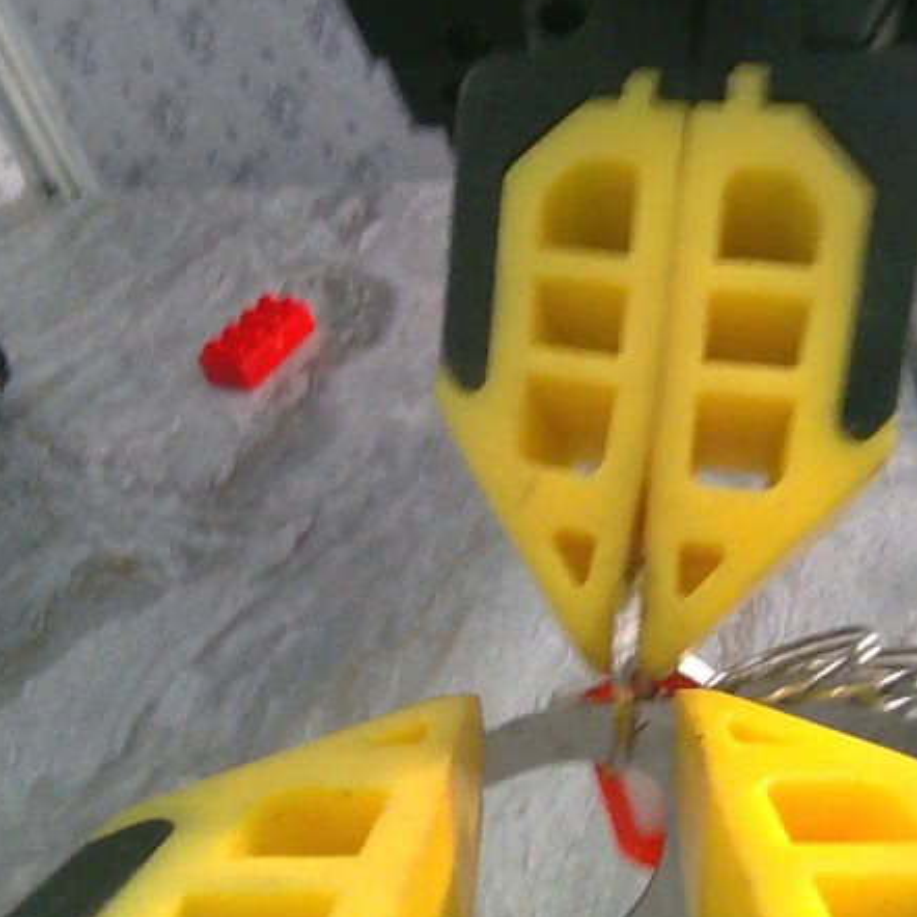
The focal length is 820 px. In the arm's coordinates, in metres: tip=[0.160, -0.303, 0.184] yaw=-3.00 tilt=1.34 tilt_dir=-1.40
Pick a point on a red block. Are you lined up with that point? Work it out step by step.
Red block: pixel (249, 349)
Where the gripper would land if lowered straight down: (581, 777)
Error right in the image ≈ -0.191 m
Error up in the image ≈ 0.322 m
Image right, in the arm's axes = (cos(yaw), sin(yaw)) = (cos(-3.00), sin(-3.00)) = (-0.990, -0.141)
Image up, in the arm's axes = (-sin(yaw), cos(yaw)) = (0.141, -0.990)
Move = error right × image right + error up × image up = -0.191 × (-0.990, -0.141) + 0.322 × (0.141, -0.990) = (0.234, -0.292) m
Goal = tip + move = (0.160, -0.303) + (0.234, -0.292) = (0.394, -0.595) m
Length of the move = √(0.234² + (-0.292)²) = 0.374 m
Lined up (within 0.02 m)? 0.374 ≥ 0.02, so no
